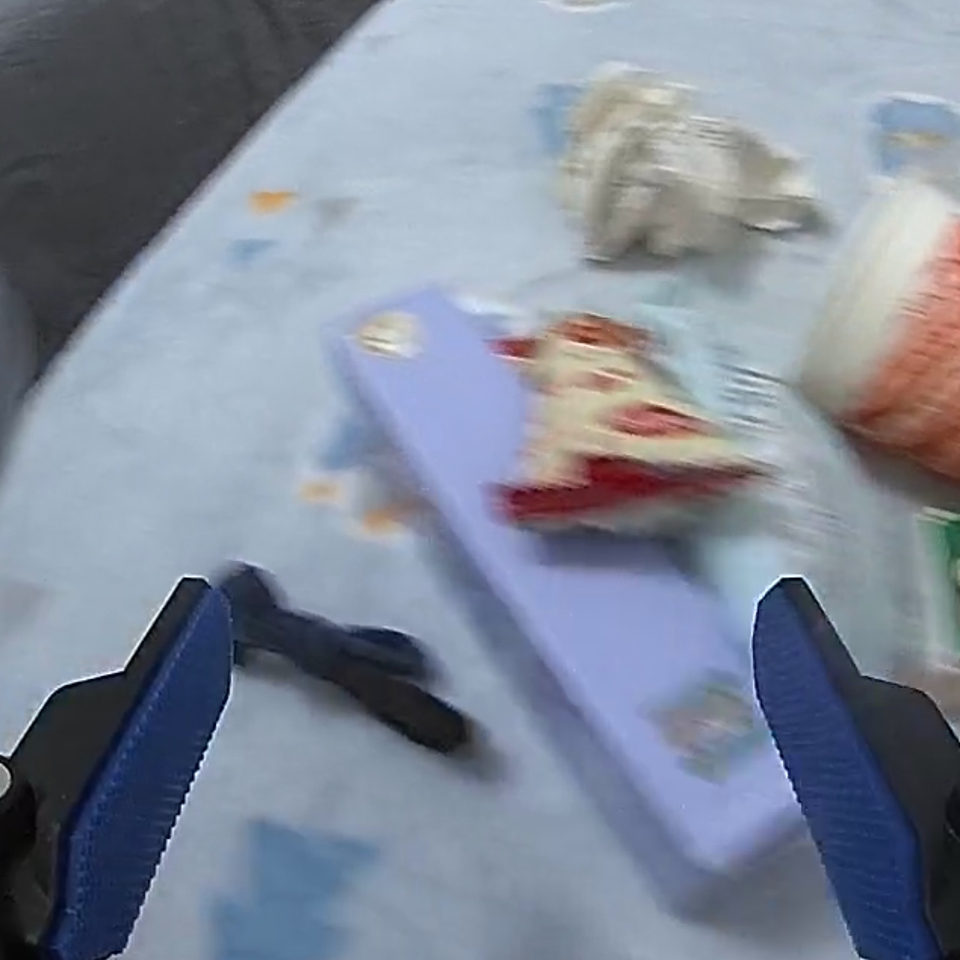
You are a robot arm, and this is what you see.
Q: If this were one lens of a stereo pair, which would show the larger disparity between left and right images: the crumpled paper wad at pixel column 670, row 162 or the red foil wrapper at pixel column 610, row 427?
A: The red foil wrapper.
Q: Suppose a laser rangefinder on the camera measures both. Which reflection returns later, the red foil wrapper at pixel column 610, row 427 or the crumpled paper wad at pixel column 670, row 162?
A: The crumpled paper wad.
